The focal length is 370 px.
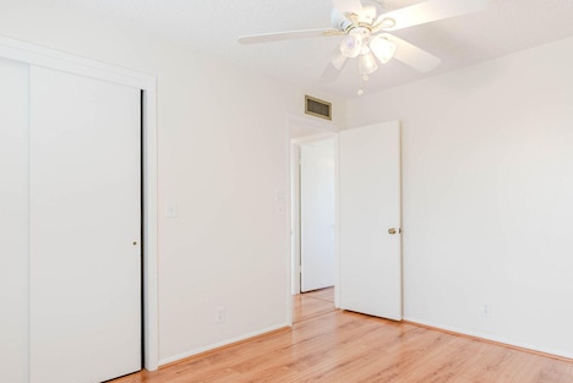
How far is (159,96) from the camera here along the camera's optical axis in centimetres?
278

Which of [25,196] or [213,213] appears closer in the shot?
[25,196]

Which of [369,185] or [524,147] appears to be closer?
[524,147]

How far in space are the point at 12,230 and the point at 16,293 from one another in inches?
14.3

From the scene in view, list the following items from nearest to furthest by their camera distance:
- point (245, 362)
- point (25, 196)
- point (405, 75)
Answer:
1. point (25, 196)
2. point (245, 362)
3. point (405, 75)

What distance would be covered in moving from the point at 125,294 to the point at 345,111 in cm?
294

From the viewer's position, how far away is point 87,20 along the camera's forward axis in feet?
8.13

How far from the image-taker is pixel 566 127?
265 cm

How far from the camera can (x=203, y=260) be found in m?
2.98

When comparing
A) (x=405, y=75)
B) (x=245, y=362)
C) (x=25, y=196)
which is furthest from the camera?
(x=405, y=75)

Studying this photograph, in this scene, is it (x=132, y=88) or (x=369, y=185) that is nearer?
(x=132, y=88)

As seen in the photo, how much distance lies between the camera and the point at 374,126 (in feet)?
12.5

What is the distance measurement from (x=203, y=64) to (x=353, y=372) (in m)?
2.60

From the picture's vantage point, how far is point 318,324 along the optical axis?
362cm

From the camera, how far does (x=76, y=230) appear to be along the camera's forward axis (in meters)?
2.42

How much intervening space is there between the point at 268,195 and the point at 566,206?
2.42 metres

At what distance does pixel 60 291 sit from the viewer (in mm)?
2352

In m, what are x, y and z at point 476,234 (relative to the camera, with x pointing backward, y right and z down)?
(-3.13, 1.68, 0.38)

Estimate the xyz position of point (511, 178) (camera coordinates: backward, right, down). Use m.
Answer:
(-2.93, 1.87, -0.11)

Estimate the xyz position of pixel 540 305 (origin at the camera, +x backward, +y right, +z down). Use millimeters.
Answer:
(-2756, 1997, 893)

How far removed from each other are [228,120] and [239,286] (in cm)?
143

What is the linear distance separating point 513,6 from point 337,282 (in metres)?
3.06

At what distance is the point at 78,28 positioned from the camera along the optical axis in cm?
245
